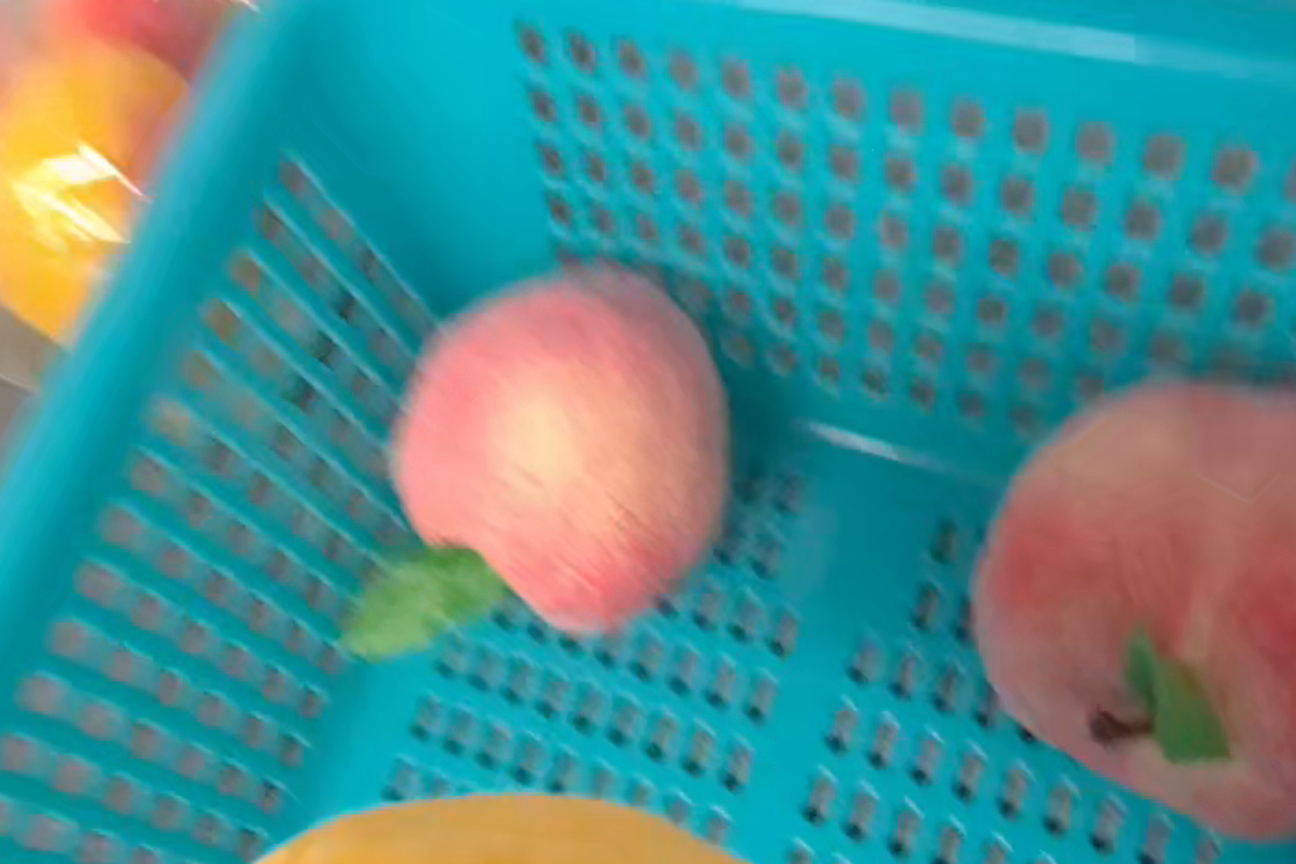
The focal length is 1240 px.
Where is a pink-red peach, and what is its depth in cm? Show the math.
Position in the image: (563, 420)
Edge pixels: (434, 342), (715, 531)
Span in the image = √((715 − 434)² + (531 − 342)²) = 339 px
Actual span ≈ 6.9 cm
Depth = focal length × actual span ÷ span in the image = 1240 × 6.9 ÷ 339 = 25.2 cm
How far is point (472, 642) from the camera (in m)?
0.302
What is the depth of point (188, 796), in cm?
26.1
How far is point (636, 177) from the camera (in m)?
0.267
